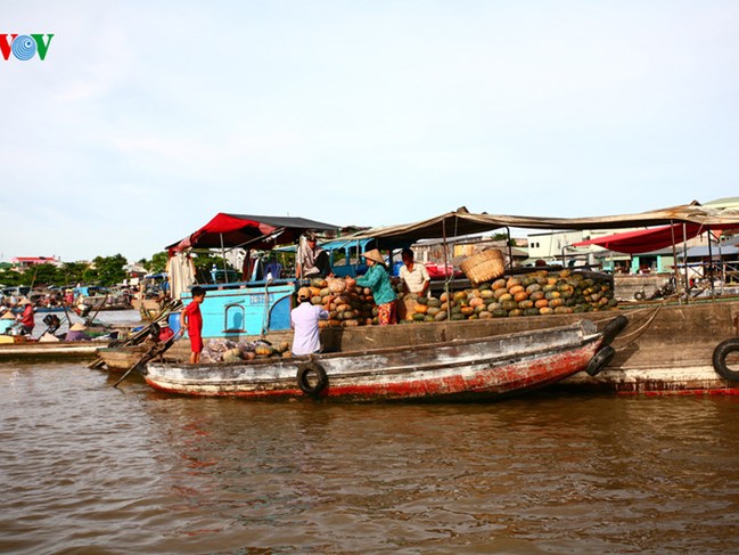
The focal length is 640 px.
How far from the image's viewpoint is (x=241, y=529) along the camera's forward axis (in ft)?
16.8

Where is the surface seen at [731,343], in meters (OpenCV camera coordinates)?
(5.10, 0.93, 8.92)

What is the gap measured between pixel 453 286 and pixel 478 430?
431 centimetres

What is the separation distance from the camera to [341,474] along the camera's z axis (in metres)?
6.44

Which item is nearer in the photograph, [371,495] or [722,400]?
[371,495]

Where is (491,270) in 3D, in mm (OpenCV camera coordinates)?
(2035, -113, 10634)

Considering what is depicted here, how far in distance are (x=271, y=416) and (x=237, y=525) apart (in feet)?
14.5

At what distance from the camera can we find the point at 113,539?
5094mm

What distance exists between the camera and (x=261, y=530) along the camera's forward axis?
5072 mm

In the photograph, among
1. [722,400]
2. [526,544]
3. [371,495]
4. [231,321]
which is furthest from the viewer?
[231,321]

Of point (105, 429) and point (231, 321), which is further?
point (231, 321)

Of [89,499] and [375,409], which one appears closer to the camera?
[89,499]

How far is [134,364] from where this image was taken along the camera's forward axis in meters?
14.3

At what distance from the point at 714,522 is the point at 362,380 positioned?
5.71 meters

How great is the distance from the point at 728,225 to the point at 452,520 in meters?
7.28

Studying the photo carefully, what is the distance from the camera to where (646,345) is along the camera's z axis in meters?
9.48

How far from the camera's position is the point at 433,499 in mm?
5562

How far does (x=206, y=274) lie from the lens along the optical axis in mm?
15021

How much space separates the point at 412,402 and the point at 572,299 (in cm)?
305

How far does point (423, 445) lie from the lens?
7.39 m

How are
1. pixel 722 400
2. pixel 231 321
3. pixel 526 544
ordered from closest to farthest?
1. pixel 526 544
2. pixel 722 400
3. pixel 231 321

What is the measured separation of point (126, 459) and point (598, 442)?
5459mm

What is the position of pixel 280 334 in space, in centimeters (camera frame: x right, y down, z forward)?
(-162, 104, 1169)
